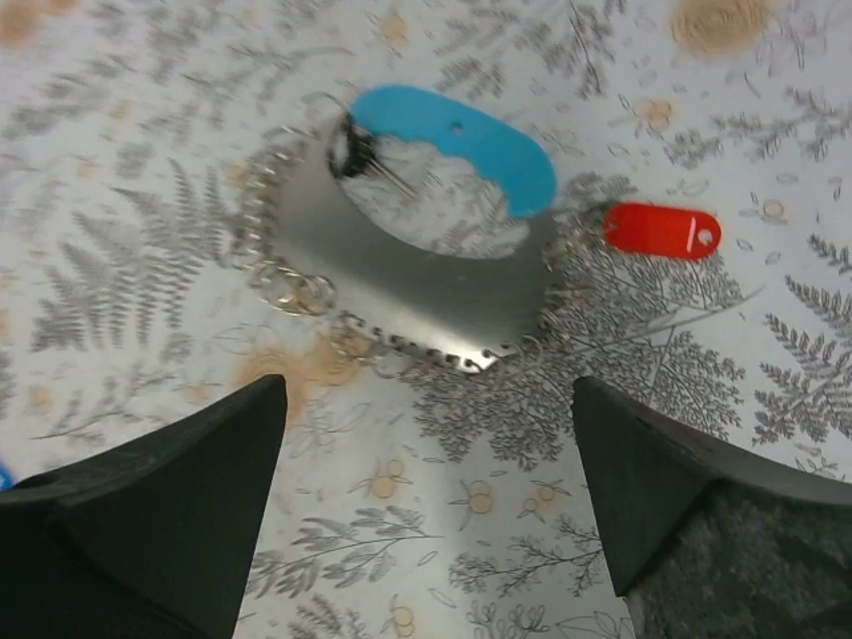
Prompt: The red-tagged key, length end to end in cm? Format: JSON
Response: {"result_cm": 4.9}

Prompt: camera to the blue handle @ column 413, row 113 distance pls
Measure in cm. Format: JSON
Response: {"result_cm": 26.4}

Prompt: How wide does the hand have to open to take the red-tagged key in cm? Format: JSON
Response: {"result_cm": 2.1}

